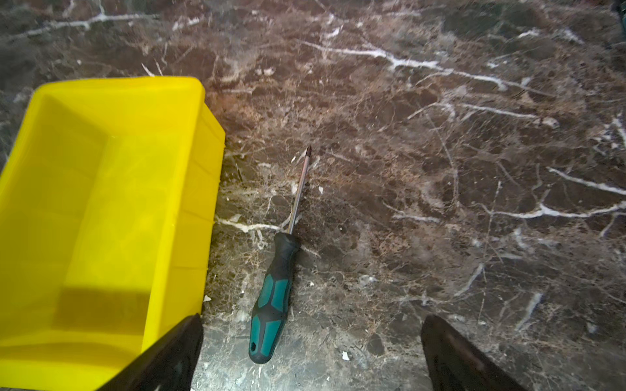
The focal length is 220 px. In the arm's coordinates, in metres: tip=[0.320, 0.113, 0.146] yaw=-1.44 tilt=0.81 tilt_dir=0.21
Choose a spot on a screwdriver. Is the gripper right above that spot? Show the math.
Screwdriver: pixel (277, 290)
Spot straight below the gripper: (321, 300)
Offset right in the picture ≈ -0.038 m
Offset up in the picture ≈ 0.008 m
Picture right, in the arm's axes = (cos(yaw), sin(yaw)) = (cos(-1.44), sin(-1.44)) = (0.130, -0.991)
Picture up, in the arm's axes = (-sin(yaw), cos(yaw)) = (0.991, 0.130)
Move = offset right × picture right + offset up × picture up = -0.038 × (0.130, -0.991) + 0.008 × (0.991, 0.130) = (0.003, 0.039) m
Goal = tip + move = (0.320, 0.113) + (0.003, 0.039) = (0.323, 0.152) m
Distance to move = √(0.003² + 0.039²) = 0.039 m
Lined up (within 0.02 m)? 0.039 ≥ 0.02, so no
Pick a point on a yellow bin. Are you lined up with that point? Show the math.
Yellow bin: pixel (118, 81)
Spot straight below the gripper: (321, 300)
Offset right in the picture ≈ -0.194 m
Offset up in the picture ≈ 0.186 m
Picture right, in the arm's axes = (cos(yaw), sin(yaw)) = (cos(-1.44), sin(-1.44)) = (0.130, -0.991)
Picture up, in the arm's axes = (-sin(yaw), cos(yaw)) = (0.991, 0.130)
Move = offset right × picture right + offset up × picture up = -0.194 × (0.130, -0.991) + 0.186 × (0.991, 0.130) = (0.159, 0.216) m
Goal = tip + move = (0.320, 0.113) + (0.159, 0.216) = (0.479, 0.329) m
Distance to move = √(0.159² + 0.216²) = 0.268 m
Lined up (within 0.02 m)? 0.268 ≥ 0.02, so no
